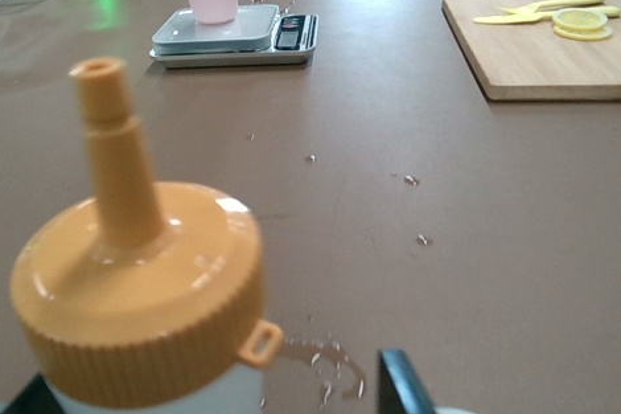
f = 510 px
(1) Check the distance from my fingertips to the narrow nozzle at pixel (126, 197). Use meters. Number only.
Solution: 0.09
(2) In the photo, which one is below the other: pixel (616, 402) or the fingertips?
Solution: Pixel (616, 402)
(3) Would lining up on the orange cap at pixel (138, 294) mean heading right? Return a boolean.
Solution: False
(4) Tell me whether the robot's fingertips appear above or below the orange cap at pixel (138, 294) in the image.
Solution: Below
